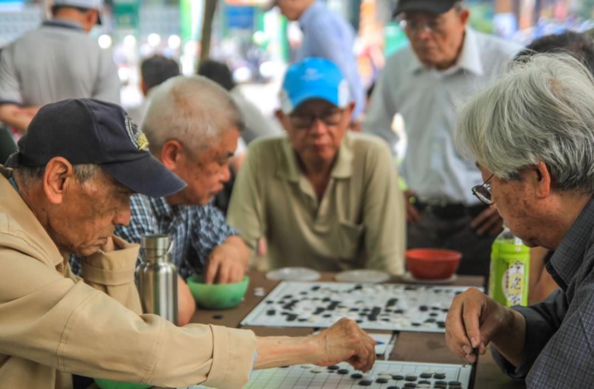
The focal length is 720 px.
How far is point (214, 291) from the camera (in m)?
2.217
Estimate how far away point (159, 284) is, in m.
1.870
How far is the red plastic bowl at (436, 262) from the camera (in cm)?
250.6
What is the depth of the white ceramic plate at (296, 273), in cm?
266.8
